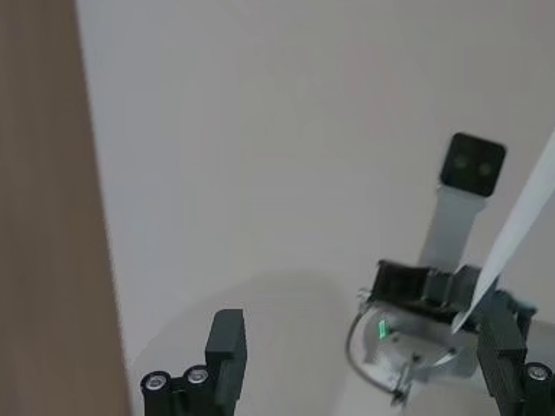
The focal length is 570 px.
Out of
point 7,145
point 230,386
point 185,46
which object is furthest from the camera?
point 185,46

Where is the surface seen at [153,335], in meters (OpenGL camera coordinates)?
(-0.183, -0.192, -0.880)

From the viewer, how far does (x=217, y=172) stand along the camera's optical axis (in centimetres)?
83.3

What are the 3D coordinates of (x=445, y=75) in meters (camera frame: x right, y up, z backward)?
(0.231, 0.182, -0.762)

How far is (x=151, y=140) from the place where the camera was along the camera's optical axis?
0.843 meters

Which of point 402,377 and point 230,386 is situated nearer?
point 230,386

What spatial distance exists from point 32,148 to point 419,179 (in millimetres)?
494

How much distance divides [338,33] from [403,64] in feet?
0.324

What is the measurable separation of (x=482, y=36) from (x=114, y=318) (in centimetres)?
66.1

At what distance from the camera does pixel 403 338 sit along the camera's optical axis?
38.0 cm

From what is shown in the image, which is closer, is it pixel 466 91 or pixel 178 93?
pixel 466 91

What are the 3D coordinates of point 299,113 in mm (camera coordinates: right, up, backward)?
(33, 133, -802)

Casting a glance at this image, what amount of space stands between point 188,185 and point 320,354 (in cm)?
31.3

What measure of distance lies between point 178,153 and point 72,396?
0.349 m

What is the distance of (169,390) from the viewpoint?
163 millimetres

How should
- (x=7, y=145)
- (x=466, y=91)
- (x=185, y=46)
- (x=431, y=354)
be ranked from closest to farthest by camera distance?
(x=431, y=354)
(x=7, y=145)
(x=466, y=91)
(x=185, y=46)

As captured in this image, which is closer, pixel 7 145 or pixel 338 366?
pixel 7 145

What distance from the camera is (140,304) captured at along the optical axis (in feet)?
2.879

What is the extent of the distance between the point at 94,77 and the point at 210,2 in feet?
0.649

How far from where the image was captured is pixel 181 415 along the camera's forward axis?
16.2 cm

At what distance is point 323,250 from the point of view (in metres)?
0.820

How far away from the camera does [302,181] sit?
2.668ft

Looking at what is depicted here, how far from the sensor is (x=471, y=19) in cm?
74.7
